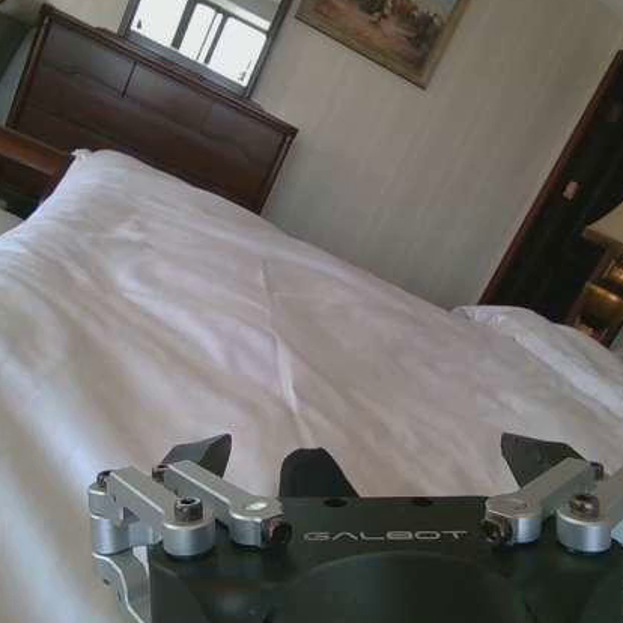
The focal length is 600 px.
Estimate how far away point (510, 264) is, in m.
3.62
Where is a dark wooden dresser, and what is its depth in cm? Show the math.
Position in the image: (94, 92)
Edges: (27, 65), (275, 174)
Span in pixels = √((275 − 27)² + (174 − 65)²) = 271 px
Actual span ≈ 112.4 cm
Distance from the camera = focal length × actual span / span in pixels = 600 × 112.4 / 271 = 248.9 cm
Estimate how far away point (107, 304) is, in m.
0.56
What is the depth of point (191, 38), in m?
2.93
